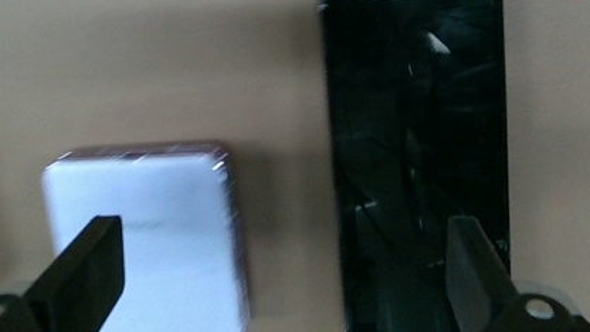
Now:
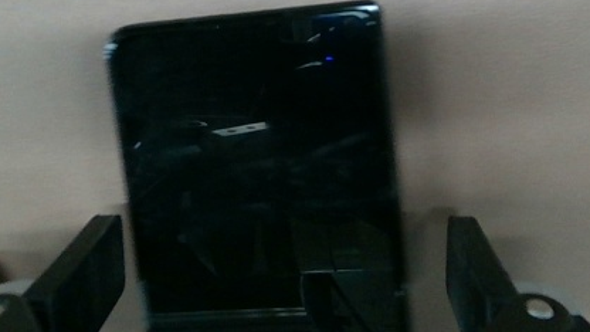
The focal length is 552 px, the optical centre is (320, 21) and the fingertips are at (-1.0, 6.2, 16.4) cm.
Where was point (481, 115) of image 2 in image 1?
[564, 61]
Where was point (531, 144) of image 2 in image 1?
out of view
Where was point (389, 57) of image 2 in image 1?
[504, 15]
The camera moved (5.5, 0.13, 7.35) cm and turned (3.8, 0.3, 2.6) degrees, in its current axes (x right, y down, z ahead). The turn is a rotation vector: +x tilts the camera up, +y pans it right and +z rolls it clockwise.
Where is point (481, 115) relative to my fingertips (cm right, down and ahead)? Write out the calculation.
Same point in image 1: (564, 61)
Lens distortion: small
Without the rotation = (564, 61) rotated by (-3.8, -0.3, -2.6) degrees = (564, 87)
Disparity in x = 564 − 481 = 83 px
Pixels from centre = 564 − 320 = 244 px
Depth = (focal length × move right − pixels from centre × move ahead) / disparity = (552 × 5.5 − 244 × 7.35) / 83 = (3036 − 1793.4) / 83 = 1242.6 / 83 = 15.0 cm
Right of the camera = (x − centre x) × depth / focal length = (481 − 320) × 15.0 / 552 = 4.4 cm
Down from the camera = (y − centre y) × depth / focal length = (115 − 21) × 15.0 / 552 = 2.6 cm
From the fingertips = (right, down, depth) − fingertips = (4.4, 2.6, 15.0) − (-1.0, 6.2, 16.4) = (5.4, -3.6, -1.4) cm
Would closing now pinch that exact spot? no
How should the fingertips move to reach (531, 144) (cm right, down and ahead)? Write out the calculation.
Same point in image 1: out of view, so can't triangulate
Estimated depth ≈ 14.7 cm
Right of the camera = (x − centre x) × depth / focal length = (531 − 320) × 14.7 / 552 = 5.6 cm
Down from the camera = (y − centre y) × depth / focal length = (144 − 21) × 14.7 / 552 = 3.3 cm
From the fingertips = (right, down, depth) − fingertips = (5.6, 3.3, 14.7) − (-1.0, 6.2, 16.4) = (6.6, -2.9, -1.7) cm
Would closing now pinch that exact spot? no
